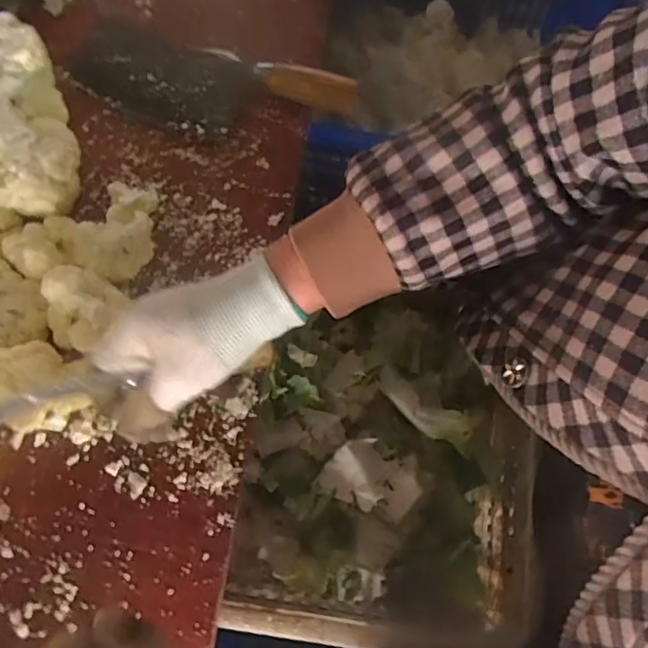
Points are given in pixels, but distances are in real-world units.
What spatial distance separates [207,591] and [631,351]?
0.328 meters

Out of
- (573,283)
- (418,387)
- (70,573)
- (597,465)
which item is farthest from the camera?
(418,387)

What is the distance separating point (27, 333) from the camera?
0.443 m

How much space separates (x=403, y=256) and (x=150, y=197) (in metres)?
0.273

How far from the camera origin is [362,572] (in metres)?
0.552

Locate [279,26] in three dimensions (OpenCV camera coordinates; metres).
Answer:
(-0.045, -0.302, 0.570)

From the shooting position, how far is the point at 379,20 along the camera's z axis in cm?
83.1

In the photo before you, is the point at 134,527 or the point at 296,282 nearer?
the point at 296,282

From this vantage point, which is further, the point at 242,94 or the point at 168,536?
the point at 242,94

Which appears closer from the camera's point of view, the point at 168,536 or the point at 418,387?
the point at 168,536

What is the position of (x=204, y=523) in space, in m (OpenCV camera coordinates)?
(-0.089, 0.148, 0.418)

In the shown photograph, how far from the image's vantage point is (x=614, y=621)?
0.784 ft

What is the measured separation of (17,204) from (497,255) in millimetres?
361

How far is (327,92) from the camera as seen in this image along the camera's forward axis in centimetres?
50.4

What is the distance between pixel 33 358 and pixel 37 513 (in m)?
0.119

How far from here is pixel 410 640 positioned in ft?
1.480

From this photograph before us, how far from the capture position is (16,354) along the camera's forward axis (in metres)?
0.396

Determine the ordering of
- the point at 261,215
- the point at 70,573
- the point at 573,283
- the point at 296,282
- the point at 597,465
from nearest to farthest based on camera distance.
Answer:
the point at 597,465
the point at 573,283
the point at 296,282
the point at 70,573
the point at 261,215

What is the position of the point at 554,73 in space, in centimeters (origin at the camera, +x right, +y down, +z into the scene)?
(11.7, -12.7, 28.4)

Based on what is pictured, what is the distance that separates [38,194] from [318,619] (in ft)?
1.324

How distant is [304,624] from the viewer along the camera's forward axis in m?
0.451

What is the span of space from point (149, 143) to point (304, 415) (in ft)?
0.977

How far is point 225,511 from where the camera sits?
41.9cm
